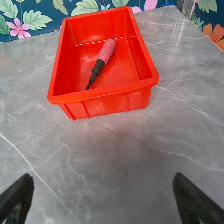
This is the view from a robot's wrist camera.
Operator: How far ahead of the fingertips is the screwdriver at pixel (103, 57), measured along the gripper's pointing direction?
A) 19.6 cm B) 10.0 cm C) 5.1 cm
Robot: A
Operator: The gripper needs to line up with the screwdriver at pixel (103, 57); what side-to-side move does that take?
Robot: right: 0.9 cm
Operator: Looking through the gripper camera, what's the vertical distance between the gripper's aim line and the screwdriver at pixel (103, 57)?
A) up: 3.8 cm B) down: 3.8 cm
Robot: A
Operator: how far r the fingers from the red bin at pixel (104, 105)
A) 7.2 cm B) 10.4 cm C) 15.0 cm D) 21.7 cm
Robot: B
